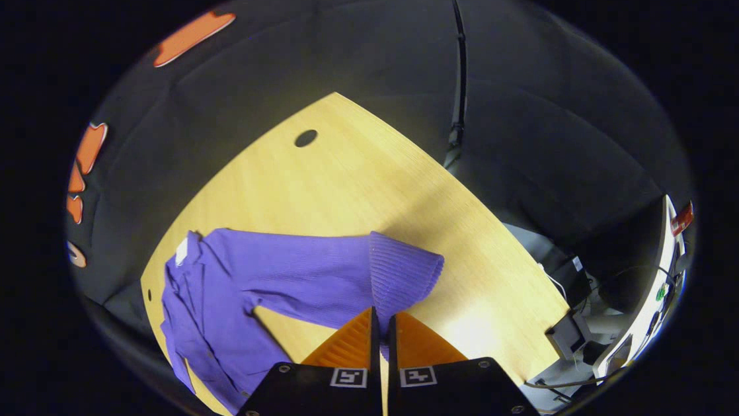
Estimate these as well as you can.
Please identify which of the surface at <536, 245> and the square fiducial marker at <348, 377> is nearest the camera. the square fiducial marker at <348, 377>
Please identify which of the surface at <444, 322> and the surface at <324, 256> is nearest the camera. the surface at <444, 322>
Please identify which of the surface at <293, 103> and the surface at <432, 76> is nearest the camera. the surface at <293, 103>
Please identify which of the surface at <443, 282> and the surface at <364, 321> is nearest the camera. the surface at <364, 321>
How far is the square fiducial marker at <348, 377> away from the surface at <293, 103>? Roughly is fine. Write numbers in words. five hundred sixty-eight millimetres
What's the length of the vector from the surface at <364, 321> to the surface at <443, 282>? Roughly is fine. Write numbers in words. one hundred fifty-five millimetres
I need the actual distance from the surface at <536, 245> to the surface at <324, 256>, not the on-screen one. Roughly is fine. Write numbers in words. one thousand one hundred seventeen millimetres
